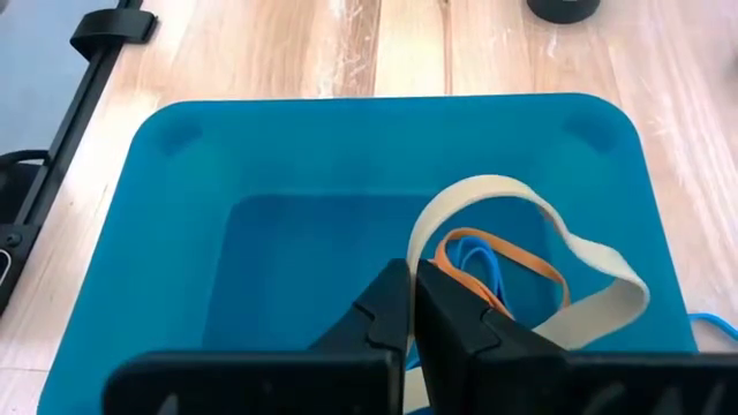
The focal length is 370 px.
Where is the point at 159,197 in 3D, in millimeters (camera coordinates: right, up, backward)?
(-86, 5, -152)

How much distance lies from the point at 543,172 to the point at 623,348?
0.078m

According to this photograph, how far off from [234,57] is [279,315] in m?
0.174

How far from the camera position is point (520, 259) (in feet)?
0.573

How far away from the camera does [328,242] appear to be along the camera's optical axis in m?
0.189

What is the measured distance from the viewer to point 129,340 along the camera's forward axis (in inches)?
5.25

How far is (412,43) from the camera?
0.783 ft

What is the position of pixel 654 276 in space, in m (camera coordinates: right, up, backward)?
(0.085, -0.020, -0.111)

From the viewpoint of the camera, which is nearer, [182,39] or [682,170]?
[682,170]

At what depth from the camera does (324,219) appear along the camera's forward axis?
0.194 metres

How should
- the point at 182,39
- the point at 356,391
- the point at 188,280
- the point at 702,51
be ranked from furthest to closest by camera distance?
the point at 182,39 → the point at 702,51 → the point at 188,280 → the point at 356,391

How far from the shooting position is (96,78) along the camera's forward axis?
0.252m

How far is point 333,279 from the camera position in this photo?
181 millimetres

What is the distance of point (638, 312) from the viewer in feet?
0.370

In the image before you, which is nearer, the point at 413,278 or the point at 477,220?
the point at 413,278

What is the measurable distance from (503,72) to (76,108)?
0.273m

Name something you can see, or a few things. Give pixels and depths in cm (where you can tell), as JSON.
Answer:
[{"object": "bin", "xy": [151, 219], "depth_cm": 14.7}, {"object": "blue band", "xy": [479, 256]}, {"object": "tan band", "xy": [595, 256]}, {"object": "orange band", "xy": [525, 256]}]

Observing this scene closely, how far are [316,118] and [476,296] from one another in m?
0.098
